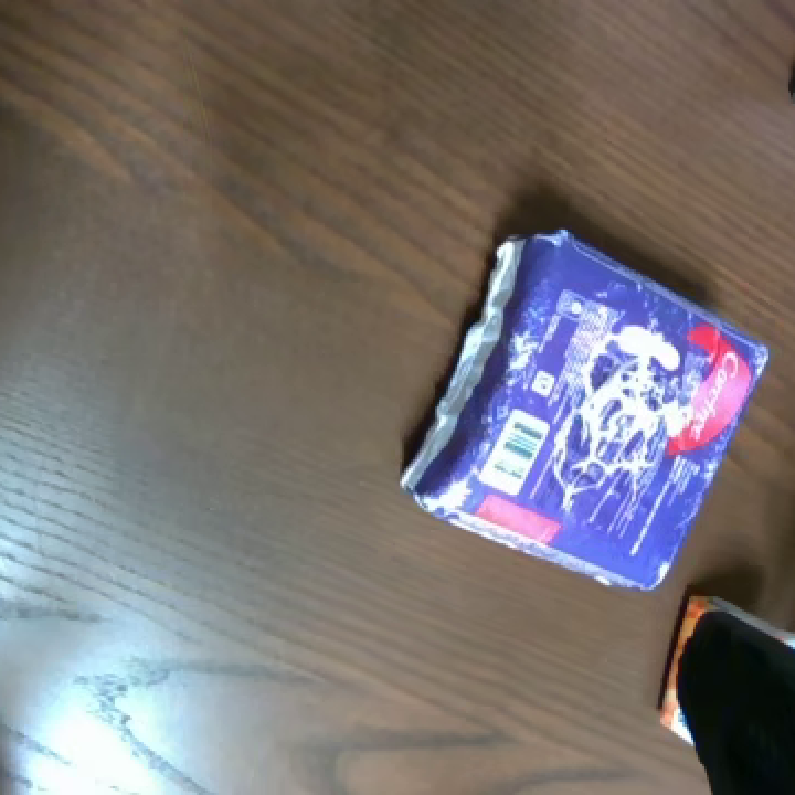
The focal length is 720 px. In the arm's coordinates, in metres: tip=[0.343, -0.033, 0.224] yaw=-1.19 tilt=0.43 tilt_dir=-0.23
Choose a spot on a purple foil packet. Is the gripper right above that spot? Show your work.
Purple foil packet: at (568, 460)
Spot straight below the gripper: (194, 421)
Error right in the picture ≈ 0.151 m
Error up in the picture ≈ -0.013 m
Picture right, in the arm's axes = (cos(yaw), sin(yaw)) = (cos(-1.19), sin(-1.19)) = (0.372, -0.928)
Picture up, in the arm's axes = (-sin(yaw), cos(yaw)) = (0.928, 0.372)
Move = error right * picture right + error up * picture up = 0.151 * (0.372, -0.928) + (-0.013) * (0.928, 0.372) = (0.044, -0.145) m
Goal = tip + move = (0.343, -0.033) + (0.044, -0.145) = (0.387, -0.178) m
Distance to move = sqrt(0.044^2 + (-0.145)^2) = 0.152 m
Lined up (within 0.02 m)? 0.152 >= 0.02, so no
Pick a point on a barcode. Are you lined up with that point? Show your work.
Barcode: at (509, 464)
Spot straight below the gripper: (194, 421)
Error right in the picture ≈ 0.124 m
Error up in the picture ≈ -0.014 m
Picture right, in the arm's axes = (cos(yaw), sin(yaw)) = (cos(-1.19), sin(-1.19)) = (0.372, -0.928)
Picture up, in the arm's axes = (-sin(yaw), cos(yaw)) = (0.928, 0.372)
Move = error right * picture right + error up * picture up = 0.124 * (0.372, -0.928) + (-0.014) * (0.928, 0.372) = (0.033, -0.120) m
Goal = tip + move = (0.343, -0.033) + (0.033, -0.120) = (0.376, -0.153) m
Distance to move = sqrt(0.033^2 + (-0.120)^2) = 0.124 m
Lined up (within 0.02 m)? 0.124 >= 0.02, so no
